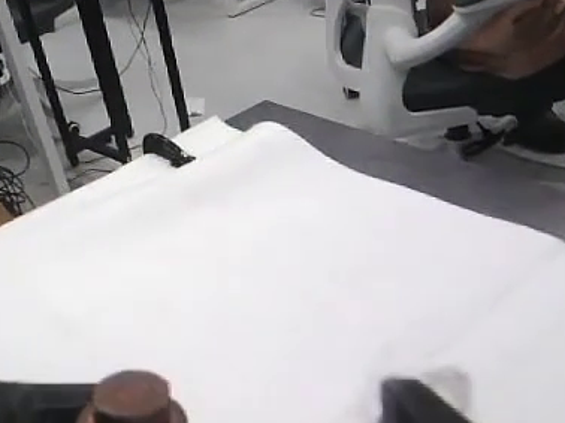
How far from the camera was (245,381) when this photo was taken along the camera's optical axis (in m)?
0.468

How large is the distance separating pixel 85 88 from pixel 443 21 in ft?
5.831

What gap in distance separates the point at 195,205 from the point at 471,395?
12.31 inches

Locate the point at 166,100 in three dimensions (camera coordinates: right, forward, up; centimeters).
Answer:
(-43.2, 272.4, 41.3)

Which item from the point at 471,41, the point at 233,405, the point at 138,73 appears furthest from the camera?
the point at 138,73

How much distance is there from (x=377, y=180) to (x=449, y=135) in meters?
1.309

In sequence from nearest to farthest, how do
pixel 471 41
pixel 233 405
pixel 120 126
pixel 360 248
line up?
pixel 233 405, pixel 360 248, pixel 471 41, pixel 120 126

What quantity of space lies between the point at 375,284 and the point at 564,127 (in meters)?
1.620

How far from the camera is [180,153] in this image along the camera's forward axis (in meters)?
0.741

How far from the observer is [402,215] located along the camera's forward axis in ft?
1.987

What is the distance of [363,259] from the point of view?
564 millimetres

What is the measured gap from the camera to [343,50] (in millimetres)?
1729

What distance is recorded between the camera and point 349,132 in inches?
29.52

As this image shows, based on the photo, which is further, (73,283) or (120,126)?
(120,126)

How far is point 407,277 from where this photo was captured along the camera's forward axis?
54.0 centimetres

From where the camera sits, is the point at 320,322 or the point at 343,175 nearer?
the point at 320,322

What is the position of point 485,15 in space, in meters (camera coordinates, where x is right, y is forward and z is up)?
(0.355, 1.365, 0.346)

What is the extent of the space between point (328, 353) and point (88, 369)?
16.4 centimetres

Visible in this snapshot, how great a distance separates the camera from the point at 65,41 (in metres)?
3.431

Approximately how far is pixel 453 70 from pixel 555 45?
18.9cm

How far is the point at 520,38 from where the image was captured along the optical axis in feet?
4.833

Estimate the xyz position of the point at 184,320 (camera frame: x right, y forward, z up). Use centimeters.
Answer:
(-7.1, 52.8, -8.0)

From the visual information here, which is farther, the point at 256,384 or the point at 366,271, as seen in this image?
the point at 366,271
